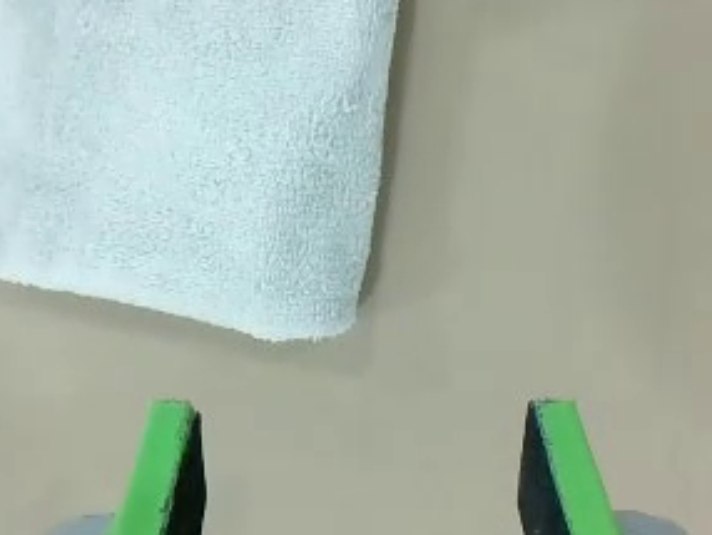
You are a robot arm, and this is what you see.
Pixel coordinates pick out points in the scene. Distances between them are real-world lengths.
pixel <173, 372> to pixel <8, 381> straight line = 8.1 cm.
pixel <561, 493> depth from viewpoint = 11.9 cm.
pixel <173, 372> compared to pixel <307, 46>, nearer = Pixel <307, 46>.
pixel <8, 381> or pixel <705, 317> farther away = Pixel <8, 381>.
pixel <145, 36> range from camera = 30.7 cm.
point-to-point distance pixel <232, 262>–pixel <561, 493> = 21.2 cm.
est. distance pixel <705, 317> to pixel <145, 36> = 21.7 cm.
